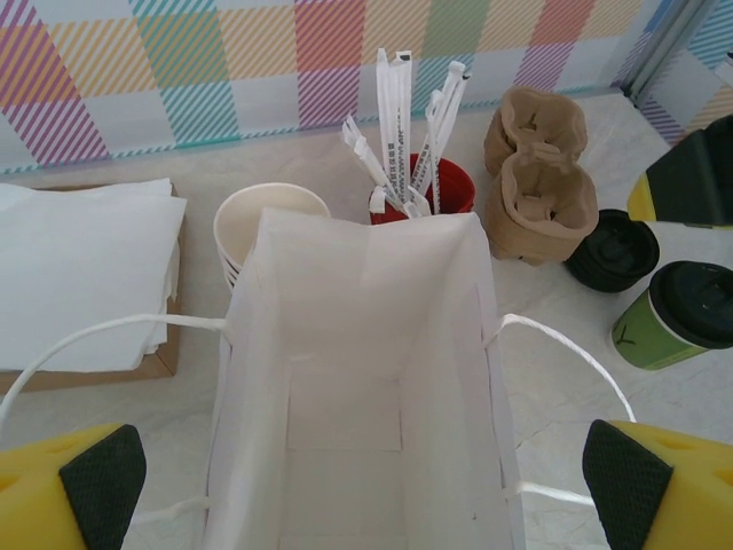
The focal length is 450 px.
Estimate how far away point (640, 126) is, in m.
0.717
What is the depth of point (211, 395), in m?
0.438
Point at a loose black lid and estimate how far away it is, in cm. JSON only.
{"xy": [613, 250], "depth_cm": 52.3}
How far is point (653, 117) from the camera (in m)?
0.767
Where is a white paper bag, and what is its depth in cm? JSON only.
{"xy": [367, 377], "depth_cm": 46.0}
